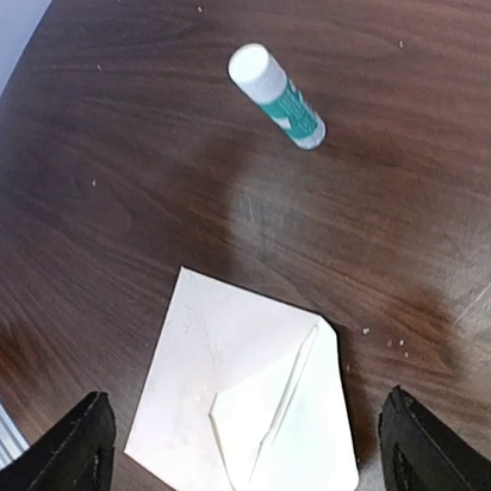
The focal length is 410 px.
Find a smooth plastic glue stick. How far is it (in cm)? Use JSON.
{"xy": [256, 73], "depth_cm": 19.4}
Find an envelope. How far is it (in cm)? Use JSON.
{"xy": [241, 412], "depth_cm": 23.8}
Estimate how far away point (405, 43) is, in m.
0.25
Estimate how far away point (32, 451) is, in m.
0.06
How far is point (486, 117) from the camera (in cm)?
21.2
